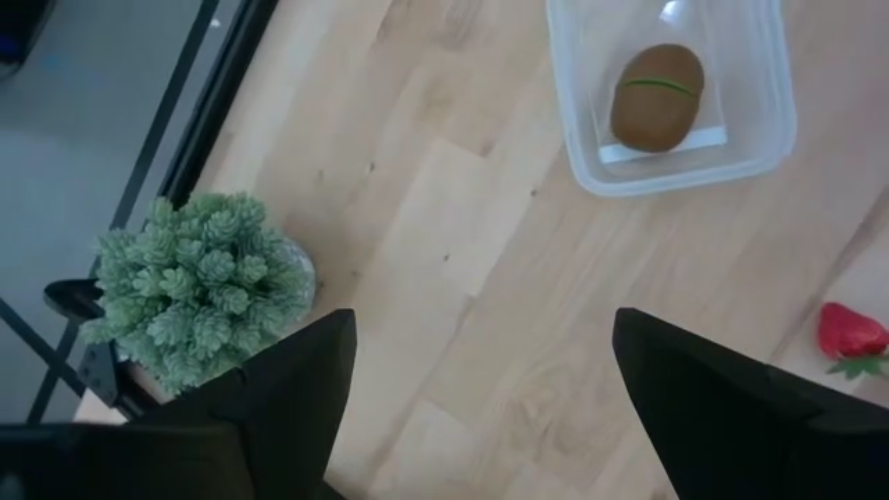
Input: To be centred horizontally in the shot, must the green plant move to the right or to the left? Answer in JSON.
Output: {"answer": "right"}
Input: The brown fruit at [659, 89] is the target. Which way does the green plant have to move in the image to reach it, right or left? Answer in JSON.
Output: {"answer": "right"}
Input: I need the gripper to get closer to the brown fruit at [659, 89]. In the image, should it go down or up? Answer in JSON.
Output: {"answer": "up"}
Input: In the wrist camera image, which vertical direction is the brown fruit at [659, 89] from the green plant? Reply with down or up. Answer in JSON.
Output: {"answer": "up"}
